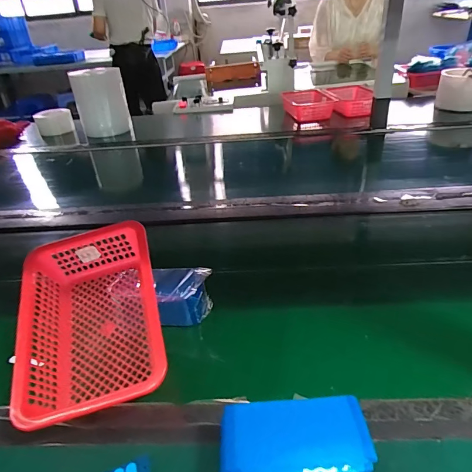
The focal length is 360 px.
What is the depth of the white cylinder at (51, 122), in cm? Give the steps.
Opposite edges: (34, 122), (74, 122)
Physical span: about 13.4 cm
Apparent span = 74 - 34 = 40 px
Distance from the camera = focal length * physical span / apparent span = 360 * 13.4 / 40 = 120.6 cm
